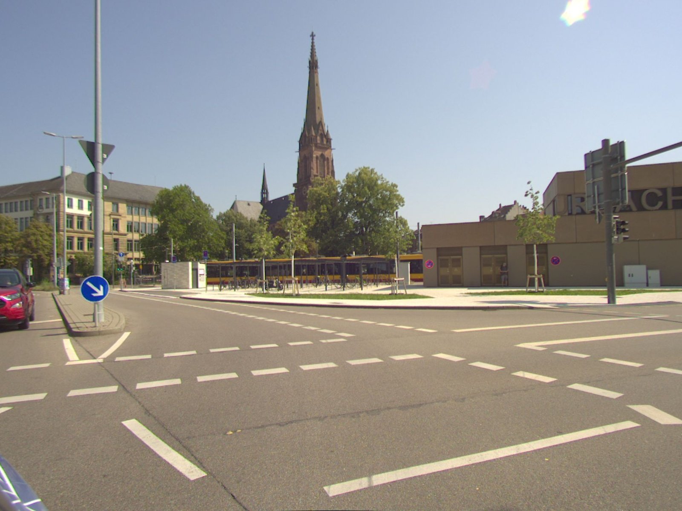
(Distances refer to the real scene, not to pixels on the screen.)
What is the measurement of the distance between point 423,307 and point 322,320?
519 centimetres

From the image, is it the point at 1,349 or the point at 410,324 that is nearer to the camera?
the point at 1,349

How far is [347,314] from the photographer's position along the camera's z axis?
1281 centimetres

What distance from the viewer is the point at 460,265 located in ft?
102

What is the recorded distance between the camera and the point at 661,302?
1645 centimetres

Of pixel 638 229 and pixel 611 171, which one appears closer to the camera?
pixel 611 171

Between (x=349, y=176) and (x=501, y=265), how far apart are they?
51368mm

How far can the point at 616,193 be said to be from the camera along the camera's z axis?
16445 mm

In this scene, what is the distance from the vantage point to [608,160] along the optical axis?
16462 mm

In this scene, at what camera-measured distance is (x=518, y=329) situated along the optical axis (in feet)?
29.8

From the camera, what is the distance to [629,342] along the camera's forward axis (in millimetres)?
7655

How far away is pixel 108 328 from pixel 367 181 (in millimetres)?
69667

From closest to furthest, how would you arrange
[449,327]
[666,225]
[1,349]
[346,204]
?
1. [1,349]
2. [449,327]
3. [666,225]
4. [346,204]

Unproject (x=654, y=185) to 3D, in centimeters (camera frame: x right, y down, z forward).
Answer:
(1954, -423, 2685)

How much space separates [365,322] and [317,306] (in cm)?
664

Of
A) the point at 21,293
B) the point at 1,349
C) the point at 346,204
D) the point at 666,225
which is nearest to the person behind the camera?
the point at 1,349

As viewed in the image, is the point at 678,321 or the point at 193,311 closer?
the point at 678,321

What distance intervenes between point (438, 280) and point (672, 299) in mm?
15510

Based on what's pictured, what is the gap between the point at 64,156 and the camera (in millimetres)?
33151

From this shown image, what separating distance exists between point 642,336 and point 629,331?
51 centimetres

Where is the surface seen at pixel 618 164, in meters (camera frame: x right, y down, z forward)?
(10.39, -3.32, 16.06)

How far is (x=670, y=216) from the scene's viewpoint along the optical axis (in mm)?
26549

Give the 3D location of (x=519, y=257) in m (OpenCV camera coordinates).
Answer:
(12.22, 0.13, 29.35)
